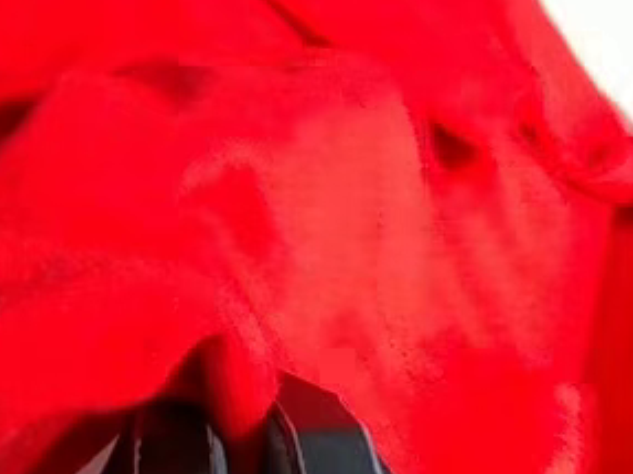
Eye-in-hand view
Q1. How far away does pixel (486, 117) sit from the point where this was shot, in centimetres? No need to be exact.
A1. Roughly 20 cm.

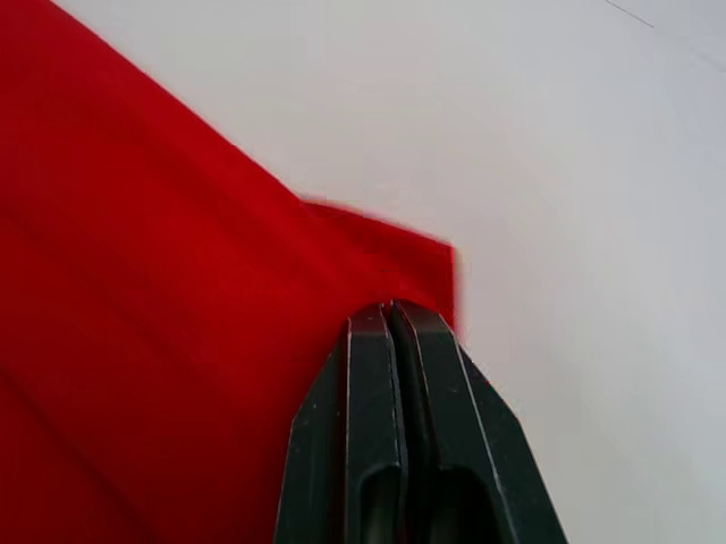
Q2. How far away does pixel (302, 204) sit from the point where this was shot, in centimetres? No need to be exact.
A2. Roughly 11 cm.

